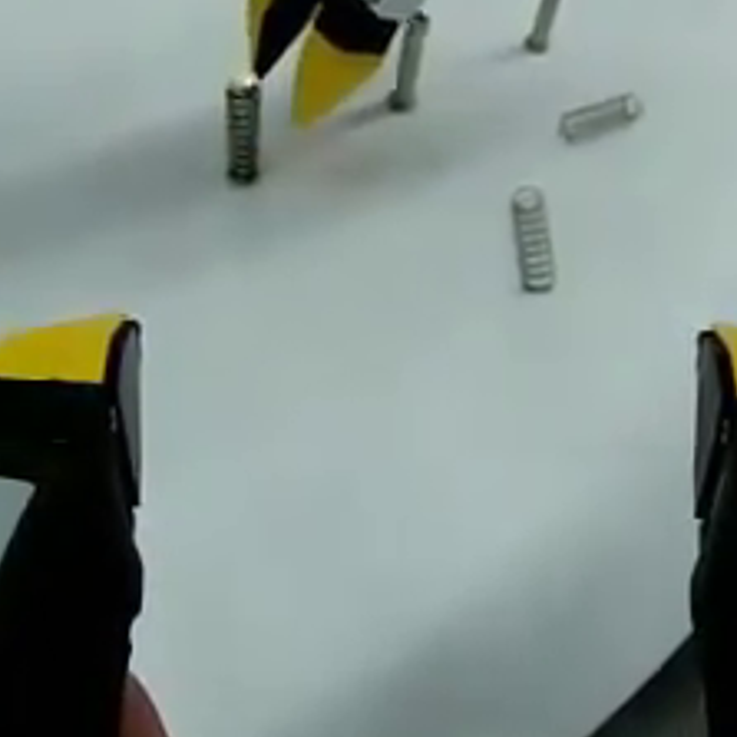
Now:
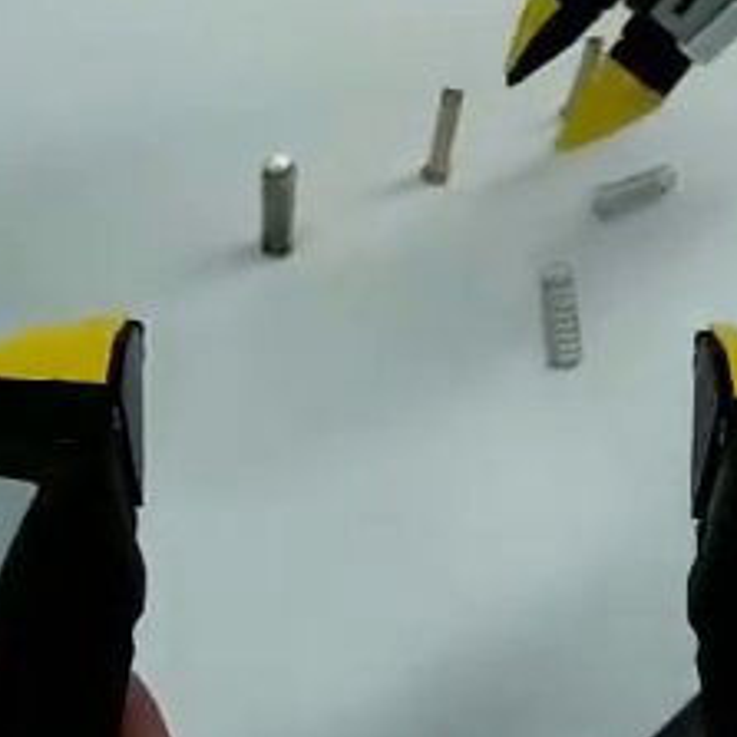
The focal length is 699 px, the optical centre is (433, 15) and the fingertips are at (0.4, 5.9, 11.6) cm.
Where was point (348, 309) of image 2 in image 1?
[319, 238]
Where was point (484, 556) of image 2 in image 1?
[467, 491]
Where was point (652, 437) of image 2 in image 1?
[635, 380]
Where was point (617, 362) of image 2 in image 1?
[589, 285]
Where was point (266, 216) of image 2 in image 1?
[231, 141]
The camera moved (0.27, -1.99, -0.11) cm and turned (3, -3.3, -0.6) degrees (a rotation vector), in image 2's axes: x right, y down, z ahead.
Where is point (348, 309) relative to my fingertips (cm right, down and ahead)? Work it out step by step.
In image 1: (319, 238)
Lens distortion: too large to triangulate
Estimated depth: about 29.4 cm
Right of the camera: about -3.8 cm
Down from the camera: about 13.2 cm
Offset = (right, down, depth) - fingertips = (-3.8, 13.2, 29.4) - (0.4, 5.9, 11.6) = (-4.2, 7.3, 17.8) cm
Between the fingers? no
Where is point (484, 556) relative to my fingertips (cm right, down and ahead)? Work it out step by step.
In image 1: (467, 491)
Lens distortion: too large to triangulate
Estimated depth: about 20.0 cm
Right of the camera: about 1.8 cm
Down from the camera: about 19.9 cm
Offset = (right, down, depth) - fingertips = (1.8, 19.9, 20.0) - (0.4, 5.9, 11.6) = (1.4, 14.0, 8.4) cm
Between the fingers? no
